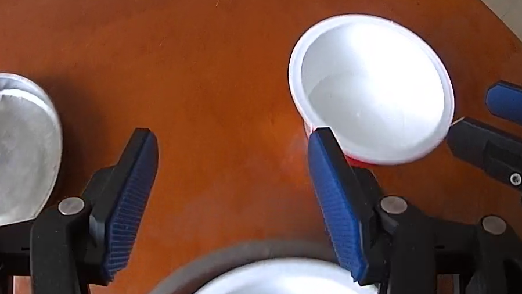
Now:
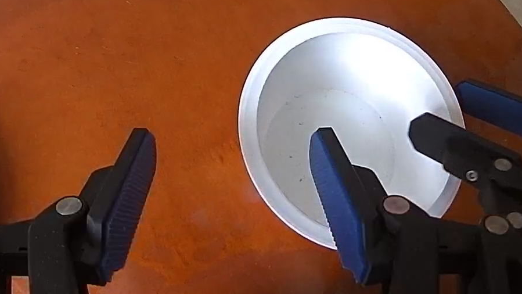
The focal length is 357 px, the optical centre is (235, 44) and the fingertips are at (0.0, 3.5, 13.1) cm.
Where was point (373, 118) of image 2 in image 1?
[388, 99]
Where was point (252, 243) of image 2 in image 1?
[294, 182]
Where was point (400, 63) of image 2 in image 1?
[407, 49]
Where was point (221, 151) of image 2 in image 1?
[272, 115]
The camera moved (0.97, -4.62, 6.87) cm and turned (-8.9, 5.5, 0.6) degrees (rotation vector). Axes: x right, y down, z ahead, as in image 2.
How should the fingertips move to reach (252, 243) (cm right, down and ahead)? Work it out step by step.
Same point in image 1: (294, 182)
Lens distortion: too large to triangulate
Estimated depth ≈ 15.9 cm
Right of the camera ≈ 0.8 cm
Down from the camera ≈ 10.0 cm
Offset = (right, down, depth) - fingertips = (0.8, 10.0, 15.9) - (0.0, 3.5, 13.1) = (0.8, 6.5, 2.8) cm
If I closed now, would that point be between the fingertips? no
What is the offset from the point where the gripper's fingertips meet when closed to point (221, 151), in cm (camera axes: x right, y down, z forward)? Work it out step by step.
Same point in image 1: (272, 115)
Lens distortion: small
With the camera's turn undone = (272, 115) rotated by (8.9, -5.5, -0.6) degrees = (238, 58)
Disparity in y = 58 - 151 = -93 px
Pixels from centre = 58 - 44 = 14 px
Depth = (focal length × move down - pixels from centre × move ahead) / disparity = (357 × (-4.62) - 14 × 6.87) / (-93) = (-1649.34 - 96.18) / (-93) = -1745.52 / (-93) = 18.8 cm
Right of the camera ≈ -0.8 cm
Down from the camera ≈ 5.8 cm
Offset = (right, down, depth) - fingertips = (-0.8, 5.8, 18.8) - (0.0, 3.5, 13.1) = (-0.8, 2.3, 5.7) cm
If I closed now, would that point be between the fingertips? no
